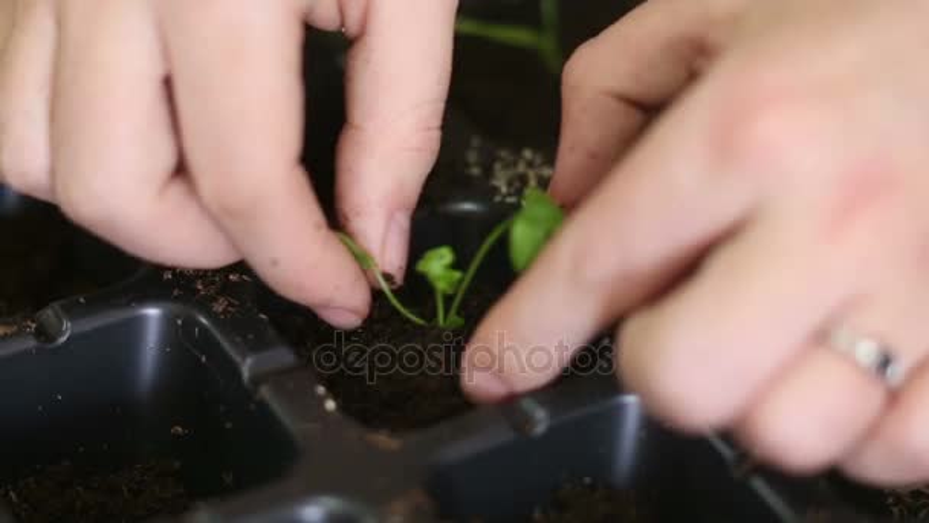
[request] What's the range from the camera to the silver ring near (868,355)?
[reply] 31.2 cm
